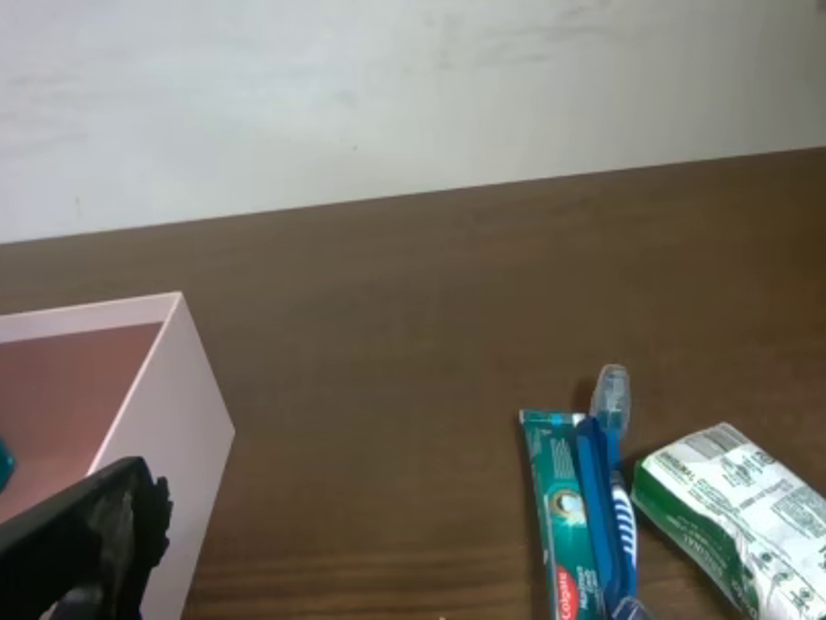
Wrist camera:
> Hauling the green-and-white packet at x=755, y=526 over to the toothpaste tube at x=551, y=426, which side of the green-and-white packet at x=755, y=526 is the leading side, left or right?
left
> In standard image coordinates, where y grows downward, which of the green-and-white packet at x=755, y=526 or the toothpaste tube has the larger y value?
the green-and-white packet
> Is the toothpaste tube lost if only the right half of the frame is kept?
no
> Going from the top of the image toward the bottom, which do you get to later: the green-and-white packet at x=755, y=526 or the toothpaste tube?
the green-and-white packet
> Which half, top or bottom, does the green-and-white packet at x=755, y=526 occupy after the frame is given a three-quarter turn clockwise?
top
